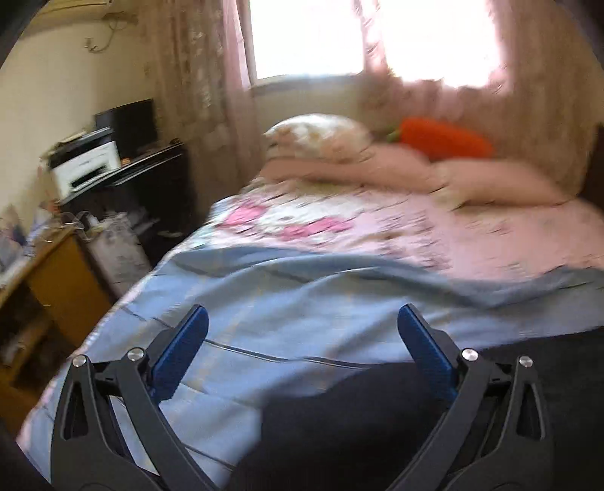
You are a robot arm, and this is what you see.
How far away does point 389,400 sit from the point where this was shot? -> ~18.6 cm
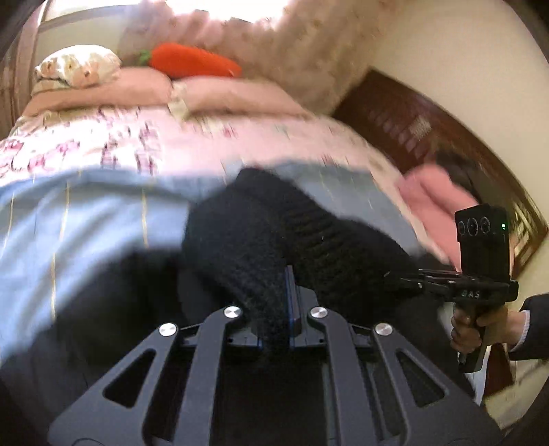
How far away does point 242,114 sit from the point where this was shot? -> ~76.3 cm
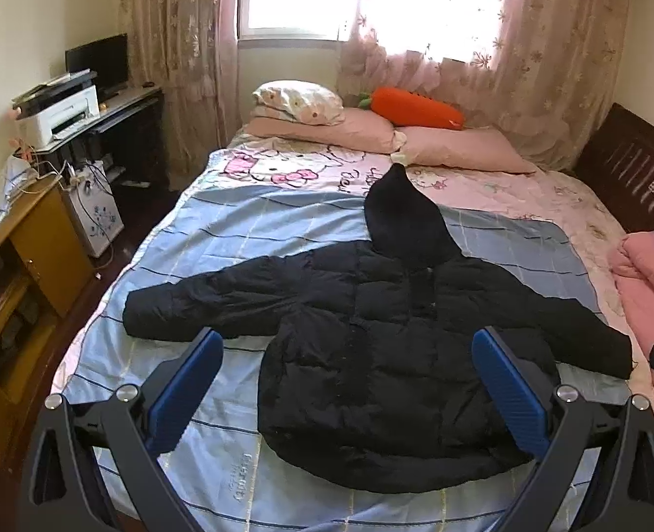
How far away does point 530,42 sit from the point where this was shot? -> ~95.5 cm
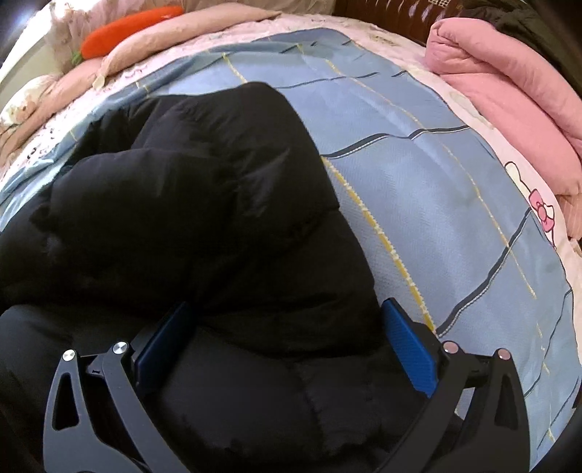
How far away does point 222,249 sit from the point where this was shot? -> ~9.5 cm
